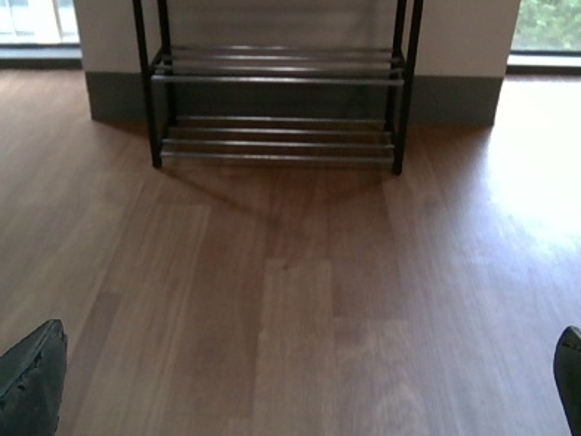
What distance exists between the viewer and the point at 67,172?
3.833 ft

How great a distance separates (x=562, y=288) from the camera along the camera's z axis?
2.993ft

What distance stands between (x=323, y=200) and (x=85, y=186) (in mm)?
461

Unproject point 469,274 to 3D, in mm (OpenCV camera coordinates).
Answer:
(279, 88, 936)

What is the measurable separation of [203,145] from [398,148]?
41.7 centimetres

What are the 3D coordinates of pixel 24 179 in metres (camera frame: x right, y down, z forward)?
(-0.528, -0.076, 1.140)

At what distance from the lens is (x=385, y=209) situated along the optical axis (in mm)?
1095

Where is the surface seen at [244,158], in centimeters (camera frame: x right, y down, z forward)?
(-9.8, -12.5, 124.1)

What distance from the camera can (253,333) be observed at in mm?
816

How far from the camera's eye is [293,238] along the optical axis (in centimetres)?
100.2

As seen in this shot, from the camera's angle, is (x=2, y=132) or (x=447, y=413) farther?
(x=2, y=132)

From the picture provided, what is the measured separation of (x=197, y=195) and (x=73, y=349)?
0.412m

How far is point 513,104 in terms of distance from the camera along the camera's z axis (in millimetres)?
1539

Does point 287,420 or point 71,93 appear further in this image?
point 71,93

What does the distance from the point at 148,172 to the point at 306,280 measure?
1.480 feet

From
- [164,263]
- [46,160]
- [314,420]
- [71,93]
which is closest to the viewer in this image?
[314,420]

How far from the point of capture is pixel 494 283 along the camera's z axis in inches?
36.18

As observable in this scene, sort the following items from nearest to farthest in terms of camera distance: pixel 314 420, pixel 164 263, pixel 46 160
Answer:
1. pixel 314 420
2. pixel 164 263
3. pixel 46 160

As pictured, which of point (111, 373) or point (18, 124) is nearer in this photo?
point (111, 373)

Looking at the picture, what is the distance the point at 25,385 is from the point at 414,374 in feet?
2.398

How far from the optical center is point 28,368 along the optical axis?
0.270 feet

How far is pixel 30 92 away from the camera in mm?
1522

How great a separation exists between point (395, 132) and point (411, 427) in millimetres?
696
